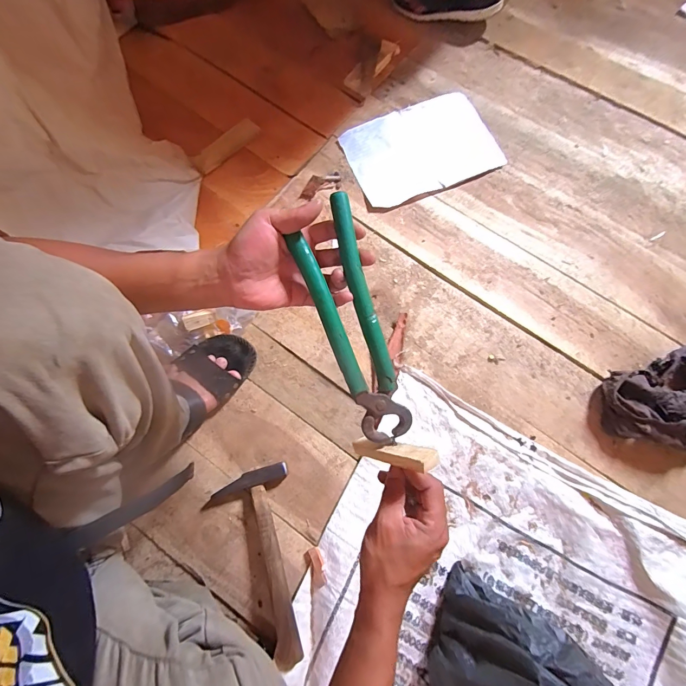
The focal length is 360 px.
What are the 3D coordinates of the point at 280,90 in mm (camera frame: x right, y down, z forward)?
(-134, -544, 776)

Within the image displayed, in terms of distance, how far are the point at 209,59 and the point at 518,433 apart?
3.286 feet

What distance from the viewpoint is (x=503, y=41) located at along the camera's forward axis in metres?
0.778

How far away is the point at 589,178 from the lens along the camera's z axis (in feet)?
2.297

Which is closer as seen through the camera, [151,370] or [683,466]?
[151,370]

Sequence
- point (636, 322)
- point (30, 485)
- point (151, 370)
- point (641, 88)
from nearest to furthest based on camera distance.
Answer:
point (30, 485), point (151, 370), point (636, 322), point (641, 88)

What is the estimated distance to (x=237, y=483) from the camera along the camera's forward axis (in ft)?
1.798

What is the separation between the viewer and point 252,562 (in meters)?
0.543

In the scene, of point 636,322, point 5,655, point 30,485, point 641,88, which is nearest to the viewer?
point 5,655

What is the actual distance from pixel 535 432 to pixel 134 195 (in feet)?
2.563

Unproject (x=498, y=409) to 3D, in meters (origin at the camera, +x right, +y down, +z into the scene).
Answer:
(0.258, 0.110, 0.596)

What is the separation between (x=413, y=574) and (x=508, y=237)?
23.54 inches

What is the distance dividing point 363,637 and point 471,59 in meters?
1.019

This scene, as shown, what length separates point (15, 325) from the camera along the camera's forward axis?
18.6 centimetres

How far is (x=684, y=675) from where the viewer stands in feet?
1.577

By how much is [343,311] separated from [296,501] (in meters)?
0.319

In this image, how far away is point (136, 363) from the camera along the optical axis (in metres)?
0.282

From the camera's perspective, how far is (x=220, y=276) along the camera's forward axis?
1.105 ft

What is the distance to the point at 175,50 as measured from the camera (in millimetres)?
816

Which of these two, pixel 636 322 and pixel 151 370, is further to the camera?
pixel 636 322

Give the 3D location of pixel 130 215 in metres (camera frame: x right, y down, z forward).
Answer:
(-0.359, -0.216, 0.608)

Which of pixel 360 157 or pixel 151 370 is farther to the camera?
pixel 360 157

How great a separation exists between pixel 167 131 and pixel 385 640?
3.110 ft
